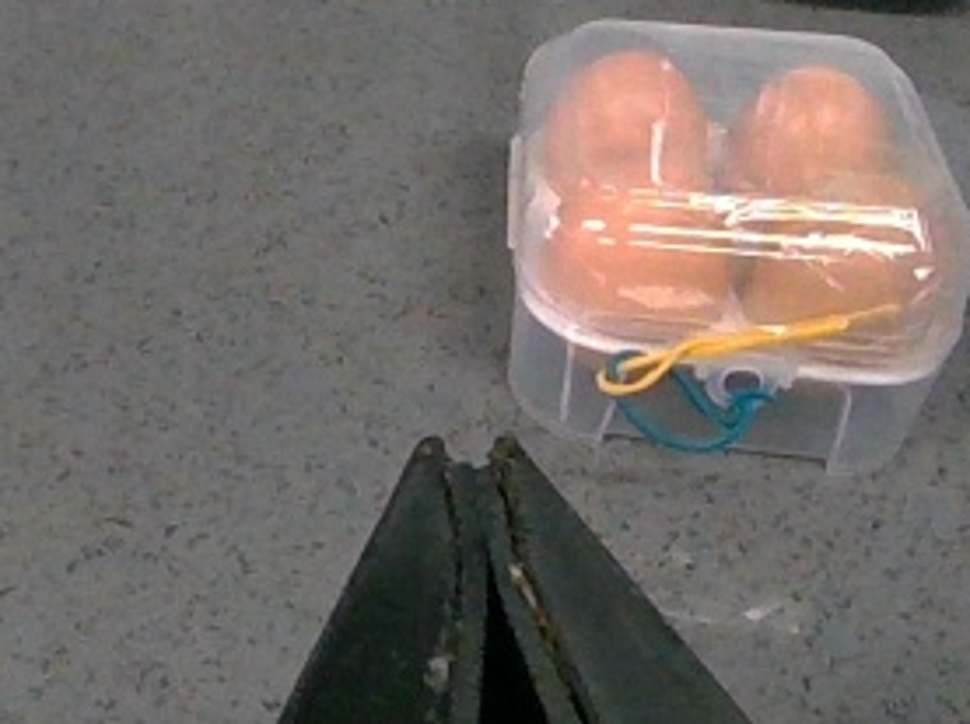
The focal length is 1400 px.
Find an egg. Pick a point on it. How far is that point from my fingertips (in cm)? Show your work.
Where the fingertips would meet: pixel (444, 490), depth ≈ 10.2 cm
Egg: pixel (817, 124), depth ≈ 33.6 cm
Ahead = object depth − fingertip depth = 33.6 − 10.2 = 23.4 cm
Right of the fingertips ≈ 11.0 cm
Down from the fingertips ≈ -3.9 cm
Distance = √(ahead² + right² + down²) = √(23.4² + 11.0² + (-3.9)²) = 26.1 cm
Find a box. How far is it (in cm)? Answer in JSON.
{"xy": [737, 218], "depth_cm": 30.4}
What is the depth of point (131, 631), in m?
0.276
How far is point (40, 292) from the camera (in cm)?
36.2
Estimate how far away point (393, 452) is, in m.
0.320
